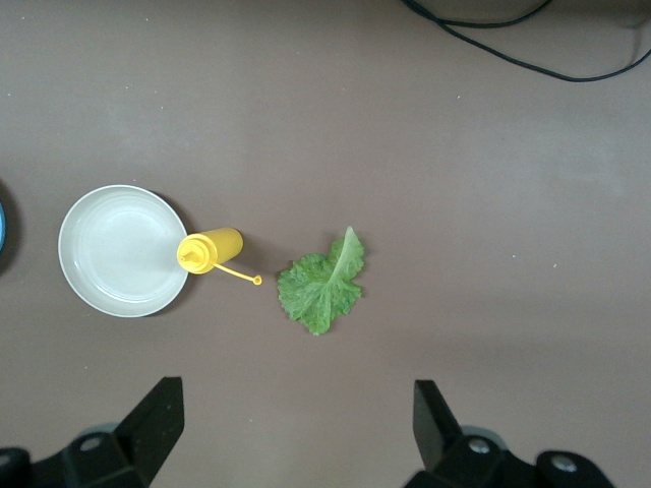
Give an estimate of the distance between the yellow squeeze bottle @ (210, 250) and the surface at (51, 427).
Looks like 0.473 m.

which of the yellow squeeze bottle @ (210, 250) and the green lettuce leaf @ (324, 284) does the camera see from farther away
The green lettuce leaf is farther.

What is the depth value of the surface at (171, 307)?
It's 0.614 m away.

Based on this photo, what's the distance between the green lettuce leaf @ (324, 284) and the beige plate @ (123, 250)?
approx 0.312 m

Judge whether the beige plate @ (123, 250) lies more than 0.34 m away from the camera.
Yes.

Checking: how far is the surface at (124, 378) from my camera right now?
I'd estimate 0.629 m.

Taking depth into account, what's the distance between the surface at (124, 378) and the surface at (360, 143)?
It comes to 0.526 m.

